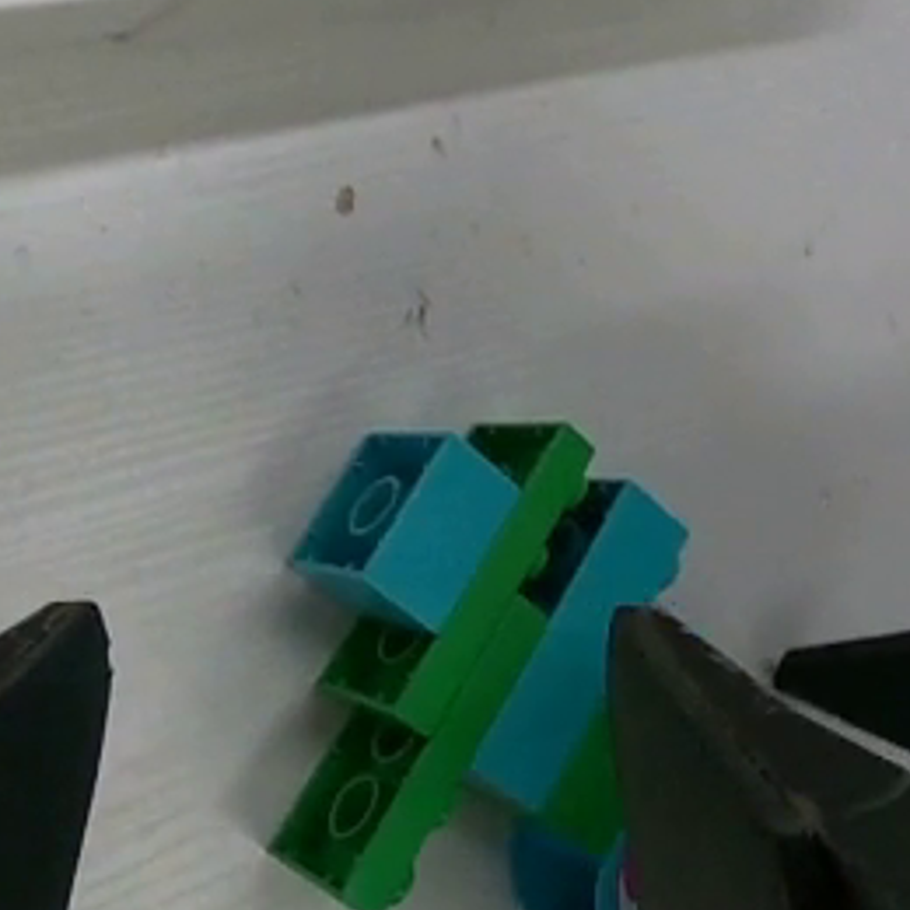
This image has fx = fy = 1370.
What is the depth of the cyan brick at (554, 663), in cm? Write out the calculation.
True size ≈ 6.4 cm
Edges: (485, 786), (648, 496)
Size in pixels = √((648 − 485)² + (786 − 496)²) = 333 px
Distance from the camera = focal length × true size / size in pixels = 1370 × 6.4 / 333 = 26.3 cm
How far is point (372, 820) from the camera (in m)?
0.242
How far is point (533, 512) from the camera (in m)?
0.253
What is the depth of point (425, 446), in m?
0.253
